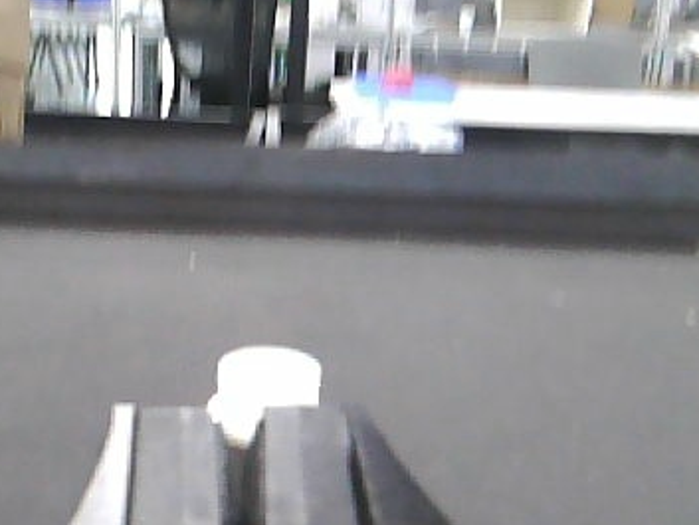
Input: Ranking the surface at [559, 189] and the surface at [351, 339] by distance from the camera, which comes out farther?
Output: The surface at [559, 189]
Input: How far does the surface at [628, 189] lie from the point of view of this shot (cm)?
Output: Approximately 94.9cm
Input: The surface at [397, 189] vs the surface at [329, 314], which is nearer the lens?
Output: The surface at [329, 314]
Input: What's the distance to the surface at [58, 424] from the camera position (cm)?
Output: Approximately 53.6cm
